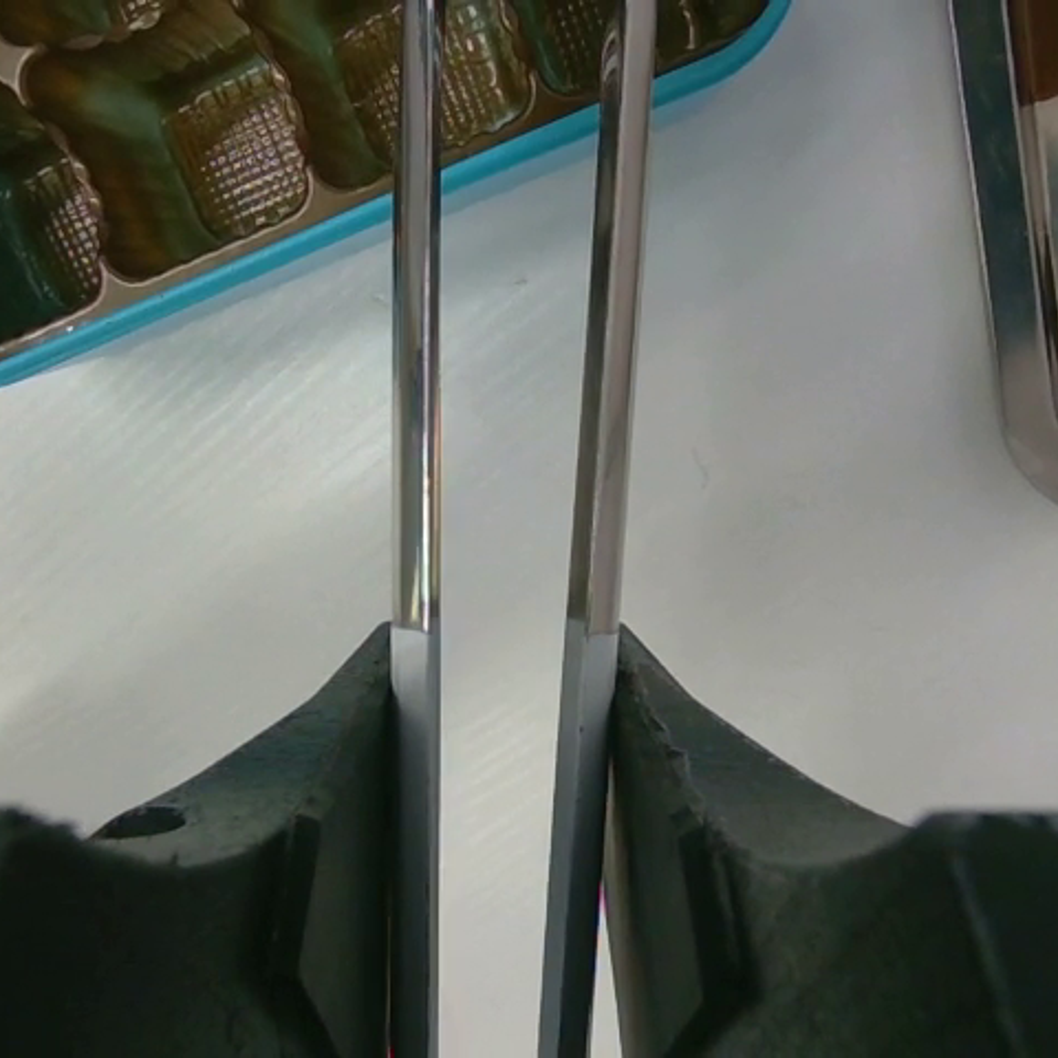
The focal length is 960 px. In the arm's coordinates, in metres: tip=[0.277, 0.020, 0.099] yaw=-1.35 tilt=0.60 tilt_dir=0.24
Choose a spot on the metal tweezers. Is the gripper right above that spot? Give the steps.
Metal tweezers: pixel (591, 629)
Going straight down, the gripper lands at: (512, 494)
Error right in the picture: about 0.013 m
Error up in the picture: about 0.015 m, after correcting for the viewing angle (in raw pixels, the point is below the landing spot)
Picture right, in the arm's axes = (cos(yaw), sin(yaw)) = (cos(-1.35), sin(-1.35)) = (0.219, -0.976)
Picture up, in the arm's axes = (-sin(yaw), cos(yaw)) = (0.976, 0.219)
Move = error right * picture right + error up * picture up = 0.013 * (0.219, -0.976) + 0.015 * (0.976, 0.219) = (0.017, -0.009) m
Target = tip + move = (0.277, 0.020) + (0.017, -0.009) = (0.294, 0.011) m
Length of the move = sqrt(0.017^2 + (-0.009)^2) = 0.019 m
Lined up (within 0.02 m)? 0.019 < 0.02, so yes
